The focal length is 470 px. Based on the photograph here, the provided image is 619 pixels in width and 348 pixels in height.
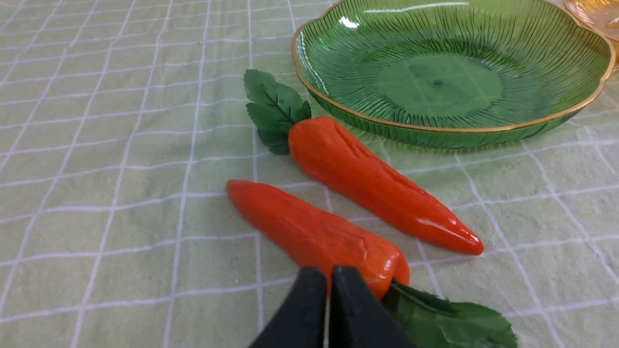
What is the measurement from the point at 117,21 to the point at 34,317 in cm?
39.5

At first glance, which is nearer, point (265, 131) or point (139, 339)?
point (139, 339)

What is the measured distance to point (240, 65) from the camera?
456mm

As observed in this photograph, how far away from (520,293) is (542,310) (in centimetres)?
1.3

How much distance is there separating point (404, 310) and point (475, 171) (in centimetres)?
14.5

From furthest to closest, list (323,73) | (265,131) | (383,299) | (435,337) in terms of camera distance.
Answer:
1. (323,73)
2. (265,131)
3. (383,299)
4. (435,337)

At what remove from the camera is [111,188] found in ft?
1.084

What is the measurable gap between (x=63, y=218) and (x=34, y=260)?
1.36 inches

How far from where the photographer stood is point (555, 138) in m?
0.339

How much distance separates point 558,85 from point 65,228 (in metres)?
0.379

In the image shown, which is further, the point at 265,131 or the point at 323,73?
the point at 323,73

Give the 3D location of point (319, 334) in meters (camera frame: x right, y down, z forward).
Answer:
(0.002, 0.030, 0.087)

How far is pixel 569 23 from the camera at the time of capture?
40.3 cm

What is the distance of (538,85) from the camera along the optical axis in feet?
1.287

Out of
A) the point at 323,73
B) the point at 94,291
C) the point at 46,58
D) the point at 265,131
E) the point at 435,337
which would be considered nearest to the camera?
the point at 435,337

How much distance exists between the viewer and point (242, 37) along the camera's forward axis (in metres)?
0.501

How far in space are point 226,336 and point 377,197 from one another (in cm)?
11.5

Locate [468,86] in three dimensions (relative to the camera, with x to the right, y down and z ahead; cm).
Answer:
(13.5, -7.4, 40.2)

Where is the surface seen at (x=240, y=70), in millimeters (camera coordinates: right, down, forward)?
(-64, -97, 449)

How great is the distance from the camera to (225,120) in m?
0.386

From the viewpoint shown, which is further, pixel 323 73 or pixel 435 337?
pixel 323 73

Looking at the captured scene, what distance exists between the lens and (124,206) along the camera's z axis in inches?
12.46

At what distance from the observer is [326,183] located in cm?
31.0
